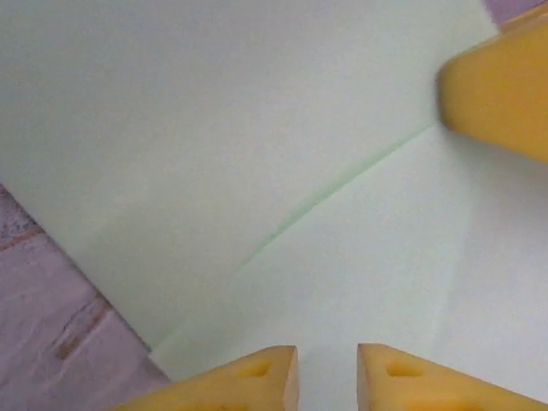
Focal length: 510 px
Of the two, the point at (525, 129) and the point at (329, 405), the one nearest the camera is the point at (525, 129).
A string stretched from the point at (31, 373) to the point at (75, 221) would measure 3 centimetres.
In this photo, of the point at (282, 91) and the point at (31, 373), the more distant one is the point at (282, 91).
